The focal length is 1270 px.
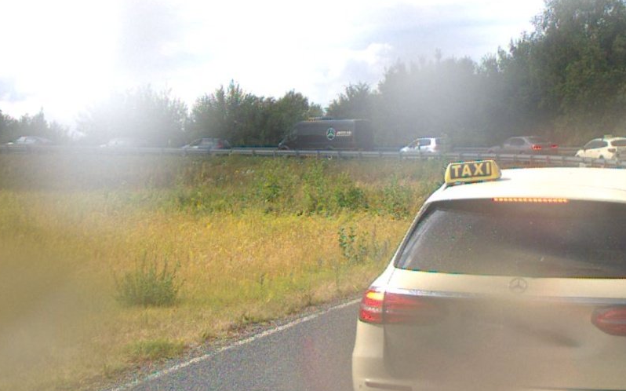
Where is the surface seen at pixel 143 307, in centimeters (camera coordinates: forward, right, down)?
(1427, -189, 119)

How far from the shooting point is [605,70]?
254 feet

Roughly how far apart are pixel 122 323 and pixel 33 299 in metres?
2.36

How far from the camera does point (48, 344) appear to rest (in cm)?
1141

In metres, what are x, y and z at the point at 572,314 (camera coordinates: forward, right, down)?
(5.54, 1.14, 0.50)

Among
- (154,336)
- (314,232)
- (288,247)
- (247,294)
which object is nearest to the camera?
(154,336)

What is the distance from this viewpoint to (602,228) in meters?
5.62

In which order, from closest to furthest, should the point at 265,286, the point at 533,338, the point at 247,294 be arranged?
the point at 533,338
the point at 247,294
the point at 265,286

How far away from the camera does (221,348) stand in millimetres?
10609

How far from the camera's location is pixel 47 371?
965 cm

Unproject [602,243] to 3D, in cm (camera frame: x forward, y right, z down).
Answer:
(553, 127, 20)

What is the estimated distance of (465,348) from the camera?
18.6ft

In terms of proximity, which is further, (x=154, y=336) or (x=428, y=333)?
(x=154, y=336)

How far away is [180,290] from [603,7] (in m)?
67.7

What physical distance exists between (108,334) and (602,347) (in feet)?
24.5

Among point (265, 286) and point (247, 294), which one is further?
point (265, 286)

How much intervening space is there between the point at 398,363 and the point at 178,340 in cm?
535

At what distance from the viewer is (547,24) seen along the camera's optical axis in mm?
78635

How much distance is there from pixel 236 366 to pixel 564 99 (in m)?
67.8

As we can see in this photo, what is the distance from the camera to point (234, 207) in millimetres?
32169

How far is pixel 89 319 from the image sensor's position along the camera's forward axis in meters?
13.3

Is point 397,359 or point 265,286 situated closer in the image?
point 397,359

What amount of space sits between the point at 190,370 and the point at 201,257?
371 inches
